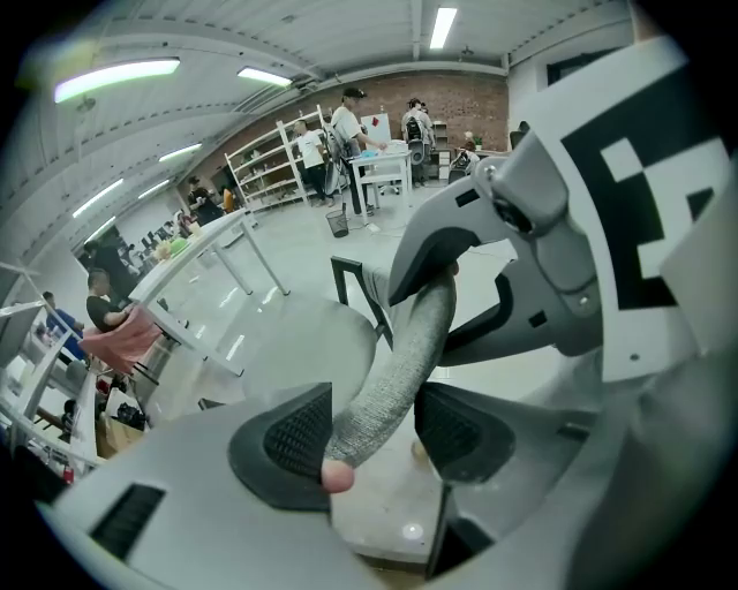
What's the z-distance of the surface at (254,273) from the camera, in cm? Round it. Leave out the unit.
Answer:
186
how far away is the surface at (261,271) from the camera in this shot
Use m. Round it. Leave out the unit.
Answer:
1.85
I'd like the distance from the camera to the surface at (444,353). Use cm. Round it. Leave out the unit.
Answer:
12
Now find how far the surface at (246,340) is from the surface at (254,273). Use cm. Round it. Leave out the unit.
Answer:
102
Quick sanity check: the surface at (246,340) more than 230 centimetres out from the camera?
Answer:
no
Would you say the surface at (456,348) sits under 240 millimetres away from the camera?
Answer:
yes
